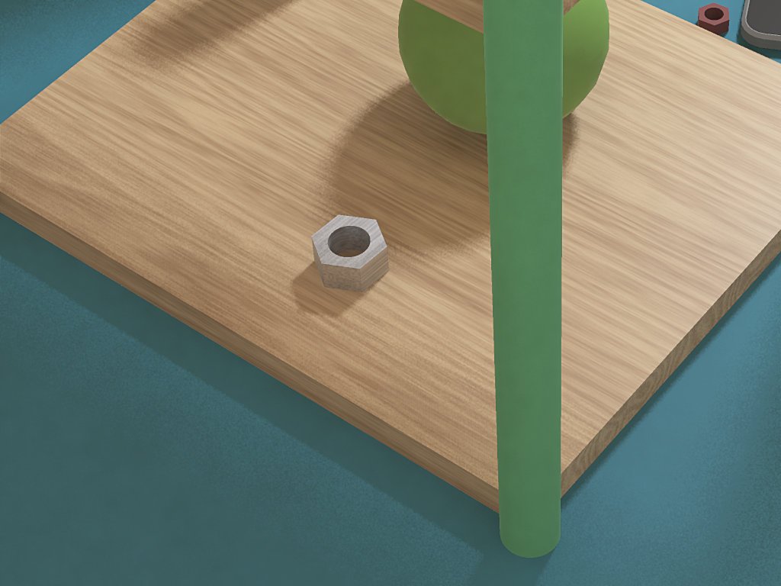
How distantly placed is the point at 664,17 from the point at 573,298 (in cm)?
16.3

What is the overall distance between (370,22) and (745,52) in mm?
159

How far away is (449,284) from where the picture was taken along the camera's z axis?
0.803 metres

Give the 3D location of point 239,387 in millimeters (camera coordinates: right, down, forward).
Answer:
(-56, 35, 794)

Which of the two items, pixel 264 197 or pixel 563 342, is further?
pixel 264 197

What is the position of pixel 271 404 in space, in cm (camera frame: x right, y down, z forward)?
(-4.4, 4.1, 78.8)

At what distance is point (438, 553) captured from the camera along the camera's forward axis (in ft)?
2.426

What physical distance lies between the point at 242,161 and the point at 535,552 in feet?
0.708

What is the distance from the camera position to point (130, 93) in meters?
0.883

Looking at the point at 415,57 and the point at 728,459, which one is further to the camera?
the point at 415,57

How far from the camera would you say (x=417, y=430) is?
757 millimetres

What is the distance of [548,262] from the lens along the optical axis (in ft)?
2.050

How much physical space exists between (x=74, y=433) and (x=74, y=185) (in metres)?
0.115

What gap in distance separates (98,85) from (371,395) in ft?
0.680

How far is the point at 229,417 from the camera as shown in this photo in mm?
785

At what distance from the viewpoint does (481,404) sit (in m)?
0.764

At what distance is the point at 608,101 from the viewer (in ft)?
2.835

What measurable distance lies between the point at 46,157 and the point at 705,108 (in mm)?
268

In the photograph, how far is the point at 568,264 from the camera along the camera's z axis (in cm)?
80.6

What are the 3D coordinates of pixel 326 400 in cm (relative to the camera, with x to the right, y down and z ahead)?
(-2.4, 3.9, 78.0)
